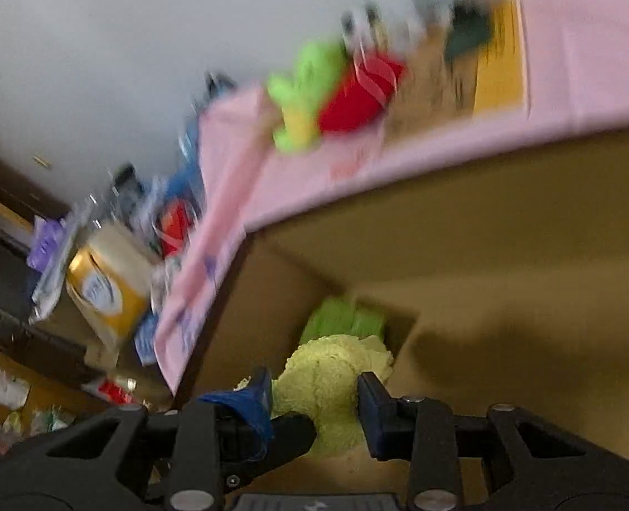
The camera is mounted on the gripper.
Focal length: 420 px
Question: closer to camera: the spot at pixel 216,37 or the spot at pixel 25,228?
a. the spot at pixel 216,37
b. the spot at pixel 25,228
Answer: a

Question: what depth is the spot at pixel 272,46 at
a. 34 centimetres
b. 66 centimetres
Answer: b

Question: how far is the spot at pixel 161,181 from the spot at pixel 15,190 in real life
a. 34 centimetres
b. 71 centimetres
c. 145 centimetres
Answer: c

